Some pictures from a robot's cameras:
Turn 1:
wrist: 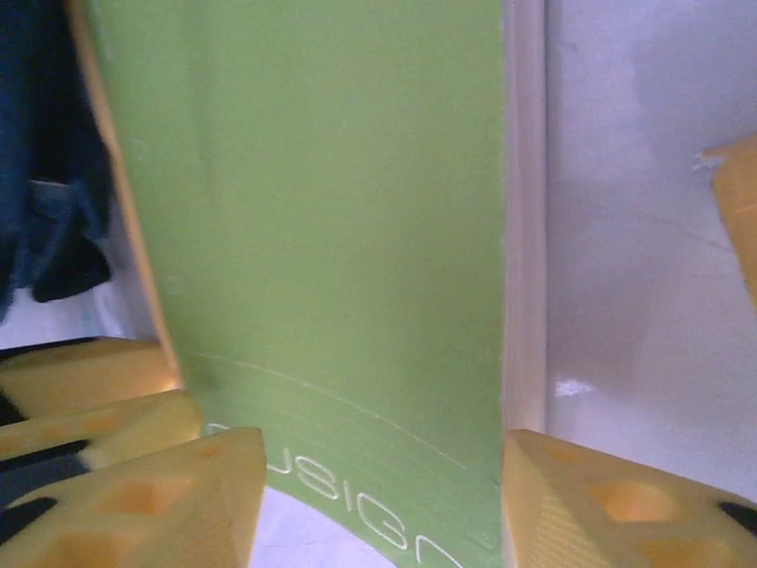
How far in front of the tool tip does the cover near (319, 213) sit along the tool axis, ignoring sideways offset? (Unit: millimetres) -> 42 millimetres
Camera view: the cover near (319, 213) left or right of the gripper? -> left
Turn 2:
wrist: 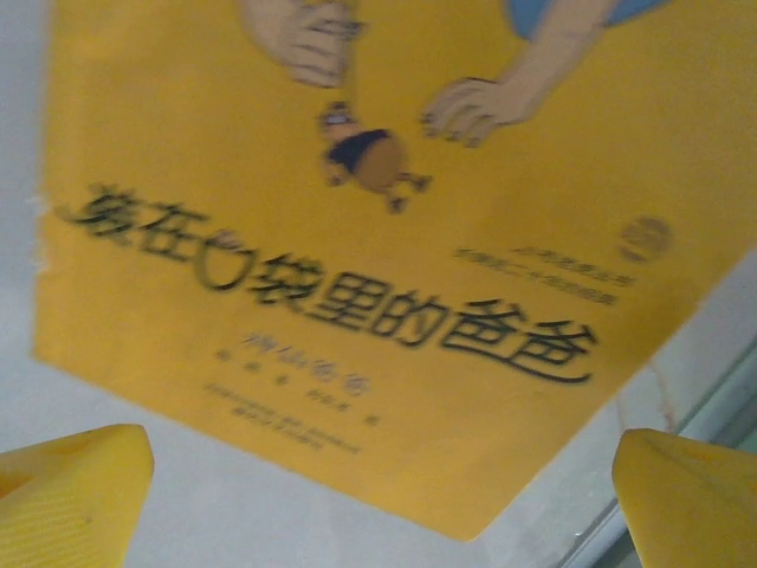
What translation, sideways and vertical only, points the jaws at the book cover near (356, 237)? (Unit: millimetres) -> 6 millimetres left and 36 millimetres up
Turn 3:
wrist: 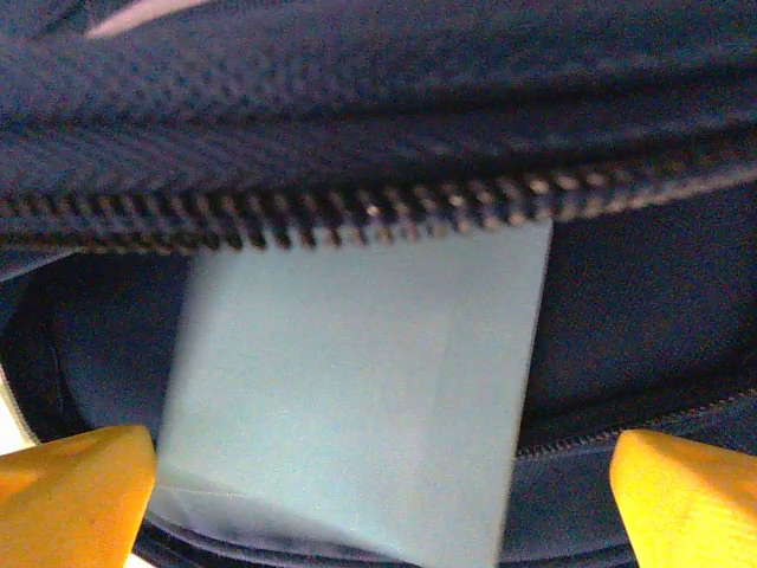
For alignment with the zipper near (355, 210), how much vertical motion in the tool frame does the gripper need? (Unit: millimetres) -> 52 millimetres up
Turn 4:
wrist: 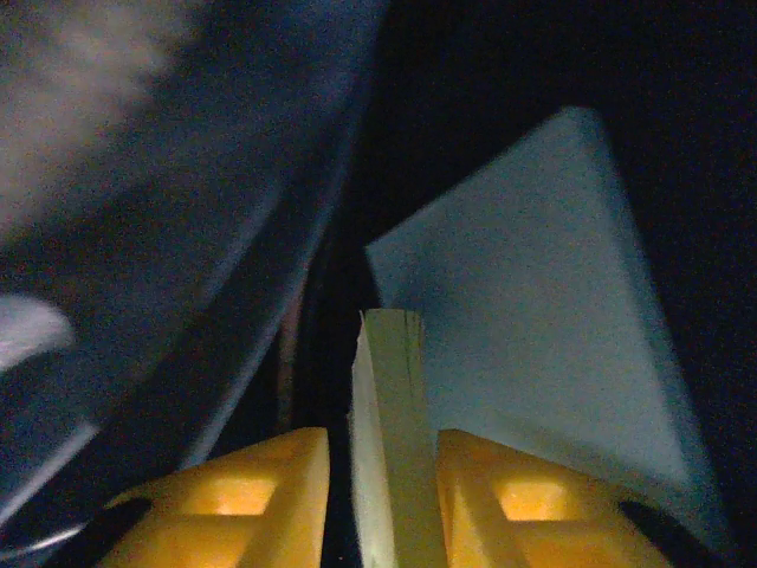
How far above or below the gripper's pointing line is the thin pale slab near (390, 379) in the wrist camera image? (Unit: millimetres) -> 15 millimetres up
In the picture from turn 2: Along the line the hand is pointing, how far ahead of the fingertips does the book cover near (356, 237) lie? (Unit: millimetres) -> 25 millimetres
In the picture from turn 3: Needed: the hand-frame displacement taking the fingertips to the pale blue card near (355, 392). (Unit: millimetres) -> 6 millimetres left, 6 millimetres up and 10 millimetres forward
